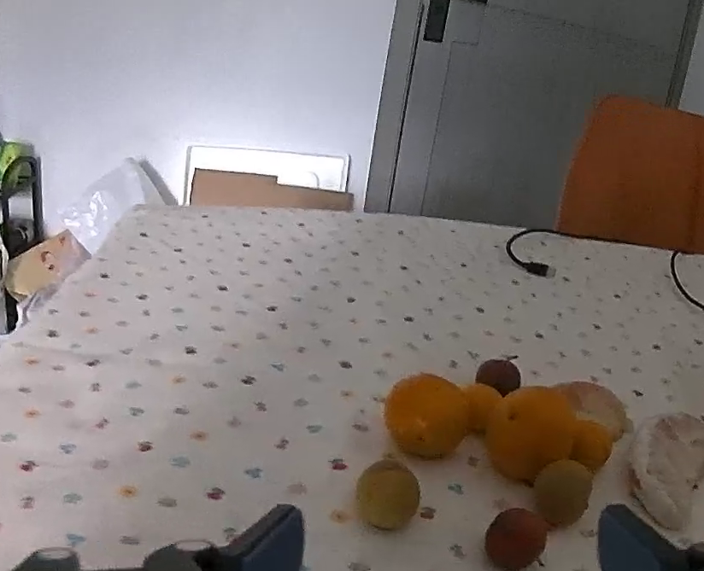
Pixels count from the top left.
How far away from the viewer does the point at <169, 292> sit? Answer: Roughly 1.4 feet
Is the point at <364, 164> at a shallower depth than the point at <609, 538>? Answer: No
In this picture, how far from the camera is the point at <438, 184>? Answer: Roughly 6.0 feet
